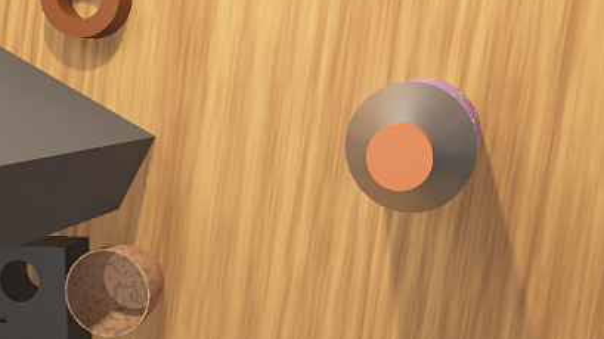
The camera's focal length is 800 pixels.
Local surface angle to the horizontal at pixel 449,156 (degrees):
57 deg
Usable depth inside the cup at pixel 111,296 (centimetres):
3.7cm
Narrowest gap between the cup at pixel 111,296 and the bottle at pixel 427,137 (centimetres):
16.3cm
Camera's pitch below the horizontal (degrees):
75 deg
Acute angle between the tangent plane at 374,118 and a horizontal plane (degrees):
57 deg
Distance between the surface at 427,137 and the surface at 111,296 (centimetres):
30.1cm
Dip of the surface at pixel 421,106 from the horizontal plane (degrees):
57 deg
